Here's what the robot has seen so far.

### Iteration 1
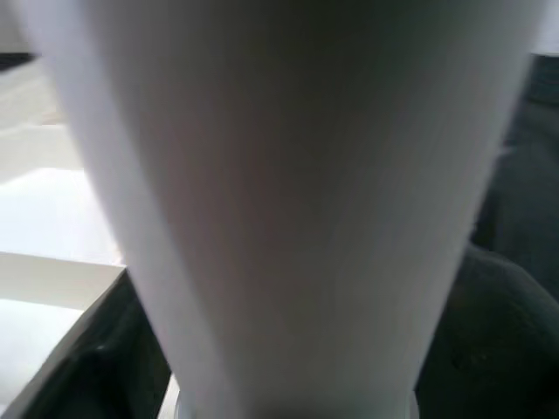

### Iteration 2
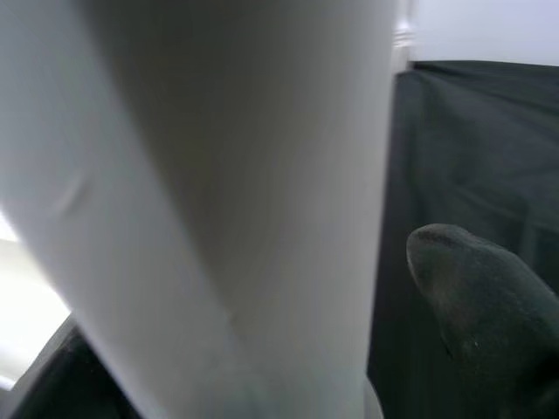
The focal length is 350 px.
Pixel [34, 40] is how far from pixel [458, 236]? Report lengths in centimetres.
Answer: 12.0 cm
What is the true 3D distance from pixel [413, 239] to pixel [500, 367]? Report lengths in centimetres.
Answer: 3.9 cm
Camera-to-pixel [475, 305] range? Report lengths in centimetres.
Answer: 6.7 cm
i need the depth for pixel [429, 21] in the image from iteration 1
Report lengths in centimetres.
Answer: 4.0 cm
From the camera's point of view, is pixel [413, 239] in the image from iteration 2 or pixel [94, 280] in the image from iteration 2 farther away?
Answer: pixel [94, 280] in the image from iteration 2
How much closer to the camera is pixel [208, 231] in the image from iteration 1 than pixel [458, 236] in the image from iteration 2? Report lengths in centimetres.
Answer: 3.1 cm
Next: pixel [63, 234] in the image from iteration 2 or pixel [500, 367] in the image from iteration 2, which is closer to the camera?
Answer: pixel [500, 367] in the image from iteration 2
